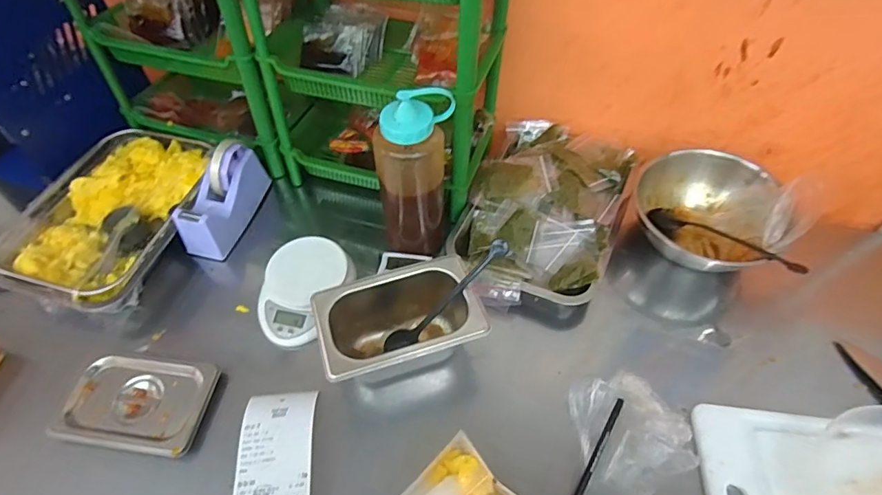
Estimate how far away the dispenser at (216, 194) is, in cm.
70.0
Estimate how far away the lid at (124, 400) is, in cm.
56.0
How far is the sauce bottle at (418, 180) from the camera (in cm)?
60.3
